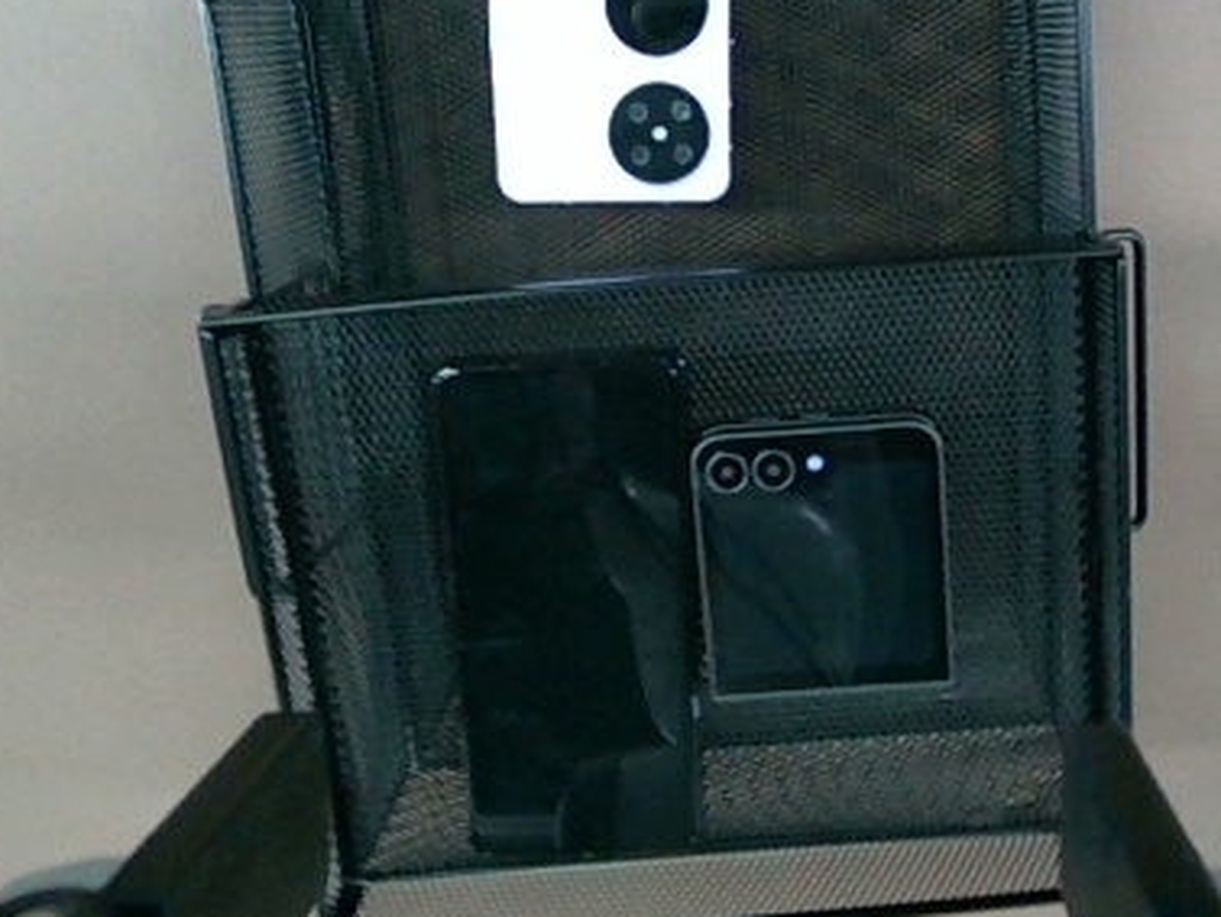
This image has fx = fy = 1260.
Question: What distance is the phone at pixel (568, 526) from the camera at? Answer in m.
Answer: 0.36 meters.

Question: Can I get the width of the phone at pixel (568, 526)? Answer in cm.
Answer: 7 centimeters.

